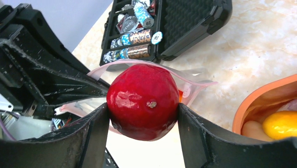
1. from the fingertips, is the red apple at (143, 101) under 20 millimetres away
No.
